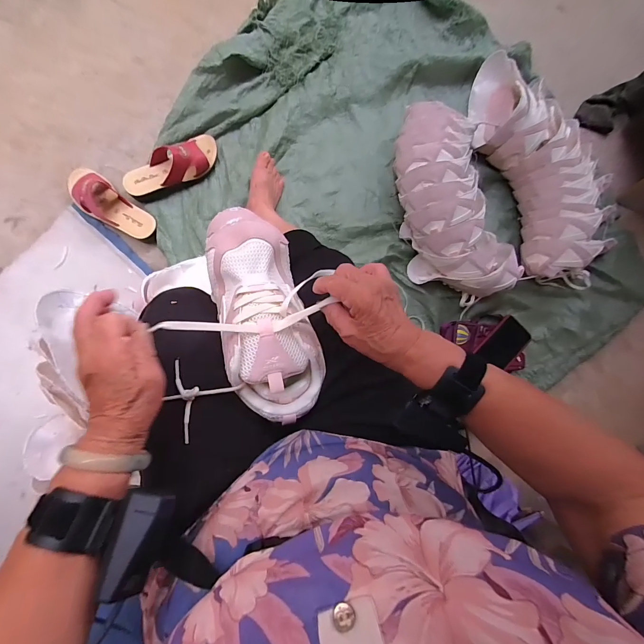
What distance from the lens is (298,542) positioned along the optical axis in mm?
246

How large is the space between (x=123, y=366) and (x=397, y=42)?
3.445ft

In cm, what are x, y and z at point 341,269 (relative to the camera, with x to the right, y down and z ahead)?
(2.0, -5.3, 34.0)

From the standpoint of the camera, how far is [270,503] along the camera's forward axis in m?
0.30

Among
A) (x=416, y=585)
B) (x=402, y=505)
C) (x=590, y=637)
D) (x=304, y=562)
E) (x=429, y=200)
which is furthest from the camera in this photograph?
(x=429, y=200)

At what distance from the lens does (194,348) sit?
379mm

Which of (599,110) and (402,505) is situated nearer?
(402,505)

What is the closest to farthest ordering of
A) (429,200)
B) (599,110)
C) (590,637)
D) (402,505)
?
(590,637) → (402,505) → (429,200) → (599,110)

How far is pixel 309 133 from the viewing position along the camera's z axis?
823 mm

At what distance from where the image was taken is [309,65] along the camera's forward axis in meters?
0.83

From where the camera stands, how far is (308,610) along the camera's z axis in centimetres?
18.9

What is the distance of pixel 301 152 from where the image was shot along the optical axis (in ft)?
2.69

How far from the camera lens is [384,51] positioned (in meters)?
0.85

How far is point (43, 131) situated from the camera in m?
0.77

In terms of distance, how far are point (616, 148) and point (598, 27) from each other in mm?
300

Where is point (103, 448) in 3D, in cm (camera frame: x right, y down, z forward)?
(-17.5, 10.1, 26.5)

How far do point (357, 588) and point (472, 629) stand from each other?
0.06 metres

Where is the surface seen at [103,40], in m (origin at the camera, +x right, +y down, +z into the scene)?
(-0.542, -0.699, 0.821)

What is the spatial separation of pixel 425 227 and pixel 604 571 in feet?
2.04

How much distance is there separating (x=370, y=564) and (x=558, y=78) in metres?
1.25

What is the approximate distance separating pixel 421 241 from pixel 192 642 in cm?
73.8

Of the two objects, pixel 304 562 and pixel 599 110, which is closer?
pixel 304 562

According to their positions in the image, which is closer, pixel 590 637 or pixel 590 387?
pixel 590 637
